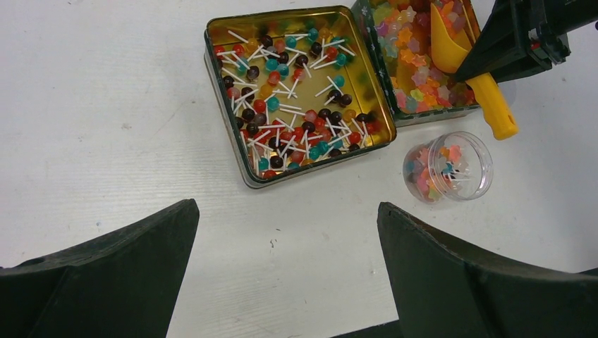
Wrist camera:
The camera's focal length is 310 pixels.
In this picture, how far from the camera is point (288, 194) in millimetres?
343 mm

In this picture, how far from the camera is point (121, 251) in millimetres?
86 mm

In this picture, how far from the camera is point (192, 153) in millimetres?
319 mm

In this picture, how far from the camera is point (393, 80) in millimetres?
399 mm

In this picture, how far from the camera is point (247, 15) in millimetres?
318 mm

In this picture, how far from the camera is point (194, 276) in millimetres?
299 mm

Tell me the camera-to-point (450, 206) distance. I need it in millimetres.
407 mm

